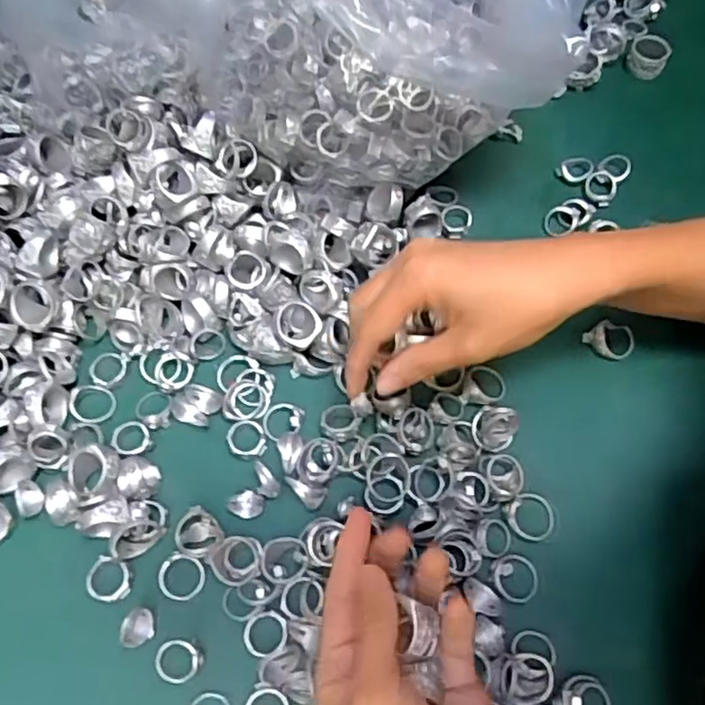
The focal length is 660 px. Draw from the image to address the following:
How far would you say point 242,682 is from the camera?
32.7cm

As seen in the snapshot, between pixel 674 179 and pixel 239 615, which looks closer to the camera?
pixel 239 615

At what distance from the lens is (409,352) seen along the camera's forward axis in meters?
0.326

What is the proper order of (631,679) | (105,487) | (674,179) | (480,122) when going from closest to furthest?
1. (631,679)
2. (105,487)
3. (480,122)
4. (674,179)

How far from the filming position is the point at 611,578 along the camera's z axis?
347 mm

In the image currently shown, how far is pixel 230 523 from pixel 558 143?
1.111 ft

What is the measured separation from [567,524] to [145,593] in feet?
0.749

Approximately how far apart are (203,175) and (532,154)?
230mm

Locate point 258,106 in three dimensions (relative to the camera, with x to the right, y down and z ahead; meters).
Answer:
(-0.057, -0.149, 0.403)

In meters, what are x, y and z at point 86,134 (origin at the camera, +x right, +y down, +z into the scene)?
(-0.165, -0.135, 0.413)

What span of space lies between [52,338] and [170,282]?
0.077m

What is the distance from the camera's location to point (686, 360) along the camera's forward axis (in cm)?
39.8

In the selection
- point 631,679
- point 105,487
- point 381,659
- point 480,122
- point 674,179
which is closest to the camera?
point 381,659

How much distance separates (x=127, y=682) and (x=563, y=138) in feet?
1.441

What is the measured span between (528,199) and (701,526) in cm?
23.4

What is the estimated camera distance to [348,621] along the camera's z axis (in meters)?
0.281

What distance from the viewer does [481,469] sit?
37.0 cm

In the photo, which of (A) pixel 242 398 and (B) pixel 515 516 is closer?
(B) pixel 515 516

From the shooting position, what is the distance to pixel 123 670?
0.355 m

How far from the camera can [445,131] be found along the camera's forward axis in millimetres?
399

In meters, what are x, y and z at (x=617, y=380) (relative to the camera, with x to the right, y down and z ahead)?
(0.159, 0.017, 0.393)

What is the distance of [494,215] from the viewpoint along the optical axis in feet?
1.477
